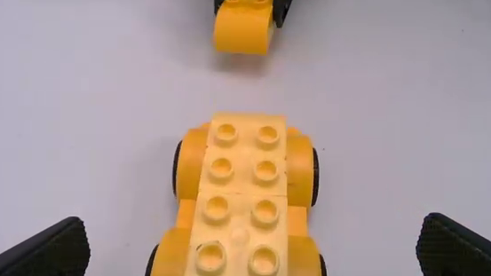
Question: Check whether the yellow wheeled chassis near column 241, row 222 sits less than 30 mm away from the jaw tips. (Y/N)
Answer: Y

